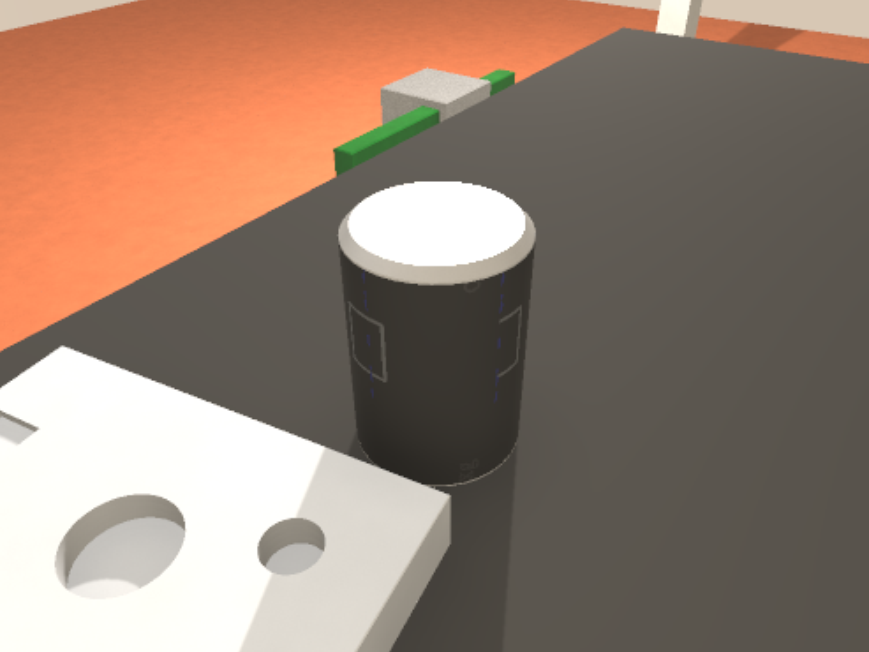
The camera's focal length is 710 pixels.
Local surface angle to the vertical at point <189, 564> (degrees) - 90°
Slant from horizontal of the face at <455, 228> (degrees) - 0°
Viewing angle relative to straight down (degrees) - 53°
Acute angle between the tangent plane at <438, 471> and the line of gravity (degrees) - 0°
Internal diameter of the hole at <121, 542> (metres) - 0.043 meters
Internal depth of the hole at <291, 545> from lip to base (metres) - 0.015 meters
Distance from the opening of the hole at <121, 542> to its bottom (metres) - 0.014 meters
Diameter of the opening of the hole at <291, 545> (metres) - 0.023 meters
